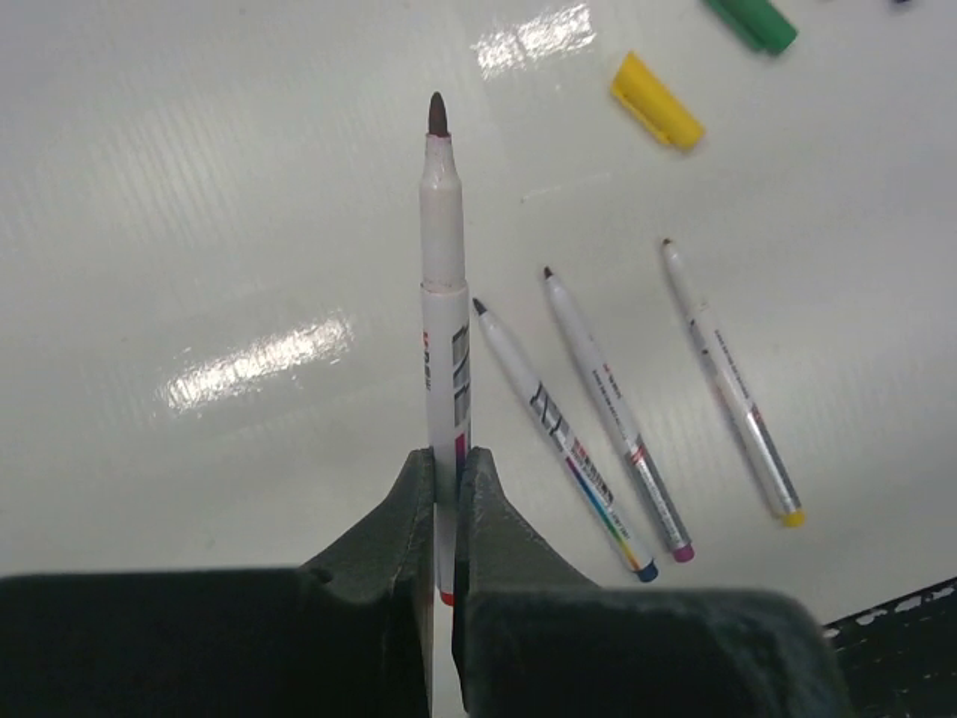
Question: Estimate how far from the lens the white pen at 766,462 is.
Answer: About 23.7 centimeters.

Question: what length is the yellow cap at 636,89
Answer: About 4.0 centimeters.

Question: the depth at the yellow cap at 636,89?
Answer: About 21.7 centimeters.

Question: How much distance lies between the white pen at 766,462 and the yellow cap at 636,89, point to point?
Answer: About 15.7 centimeters.

